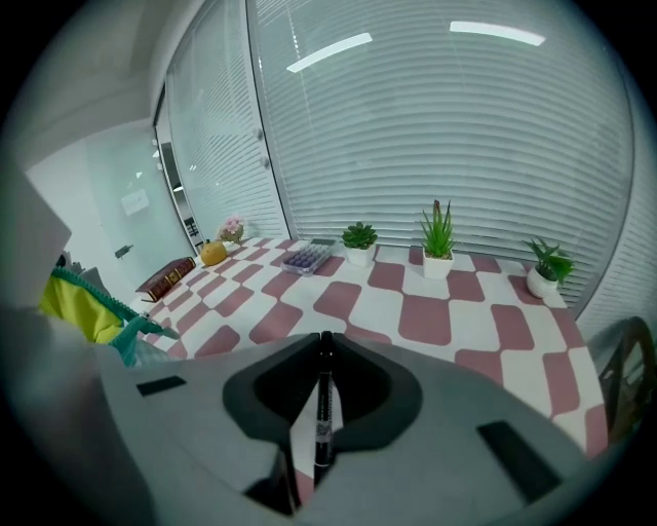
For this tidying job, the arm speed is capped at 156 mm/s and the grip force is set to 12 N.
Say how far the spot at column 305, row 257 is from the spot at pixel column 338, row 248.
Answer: 11 centimetres
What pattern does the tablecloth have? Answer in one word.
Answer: Checkered
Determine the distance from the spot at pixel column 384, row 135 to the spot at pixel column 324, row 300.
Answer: 37 centimetres
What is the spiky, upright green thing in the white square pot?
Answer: A potted succulent plant
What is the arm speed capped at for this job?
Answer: 156 mm/s
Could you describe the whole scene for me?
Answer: A gripper is reaching over a table covered with a pink and white cloth, with a dark pen between its jaws. Small potted plants, a clear container, a yellow-orange object and a thick brown book are set along the far side. Behind them are glass panels with closed white blinds, and something yellow and teal sits at the left.
